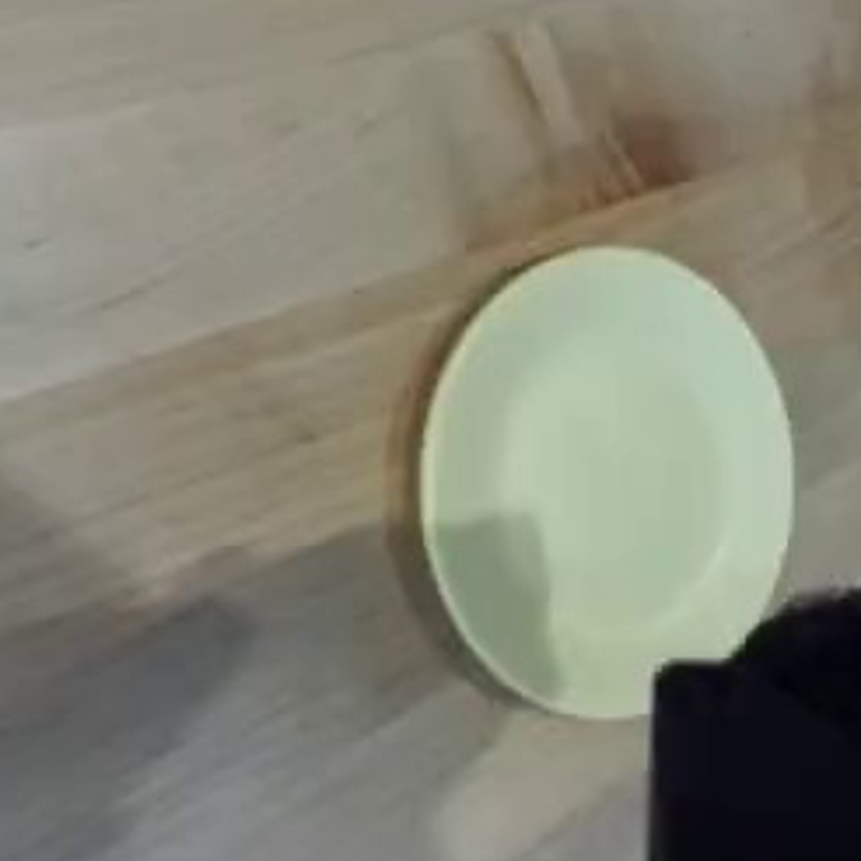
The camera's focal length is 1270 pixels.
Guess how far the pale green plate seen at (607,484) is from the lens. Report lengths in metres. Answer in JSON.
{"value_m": 0.317}
